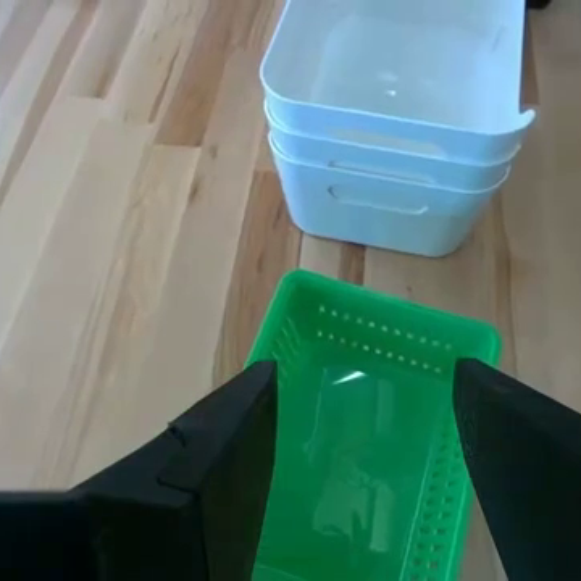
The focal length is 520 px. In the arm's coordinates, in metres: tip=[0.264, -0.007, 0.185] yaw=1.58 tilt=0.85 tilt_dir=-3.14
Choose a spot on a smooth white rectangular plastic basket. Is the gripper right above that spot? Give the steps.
Smooth white rectangular plastic basket: at (373, 160)
Spot straight below the gripper: (345, 506)
Offset right in the picture ≈ 0.015 m
Offset up in the picture ≈ 0.157 m
Picture right, in the arm's axes = (cos(yaw), sin(yaw)) = (cos(1.58), sin(1.58)) = (-0.009, 1.000)
Picture up, in the arm's axes = (-sin(yaw), cos(yaw)) = (-1.000, -0.009)
Move = offset right * picture right + offset up * picture up = 0.015 * (-0.009, 1.000) + 0.157 * (-1.000, -0.009) = (-0.157, 0.014) m
Target = tip + move = (0.264, -0.007) + (-0.157, 0.014) = (0.107, 0.007) m
Length of the move = sqrt((-0.157)^2 + 0.014^2) = 0.158 m
Lined up (within 0.02 m)? 0.158 >= 0.02, so no
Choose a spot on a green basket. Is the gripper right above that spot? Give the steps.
Green basket: at (370, 499)
Spot straight below the gripper: (345, 506)
Offset right in the picture ≈ 0.013 m
Offset up in the picture ≈ 0.003 m
Picture right, in the arm's axes = (cos(yaw), sin(yaw)) = (cos(1.58), sin(1.58)) = (-0.009, 1.000)
Picture up, in the arm's axes = (-sin(yaw), cos(yaw)) = (-1.000, -0.009)
Move = offset right * picture right + offset up * picture up = 0.013 * (-0.009, 1.000) + 0.003 * (-1.000, -0.009) = (-0.003, 0.013) m
Target = tip + move = (0.264, -0.007) + (-0.003, 0.013) = (0.261, 0.006) m
Length of the move = sqrt((-0.003)^2 + 0.013^2) = 0.013 m
Lined up (within 0.02 m)? 0.013 < 0.02, so yes
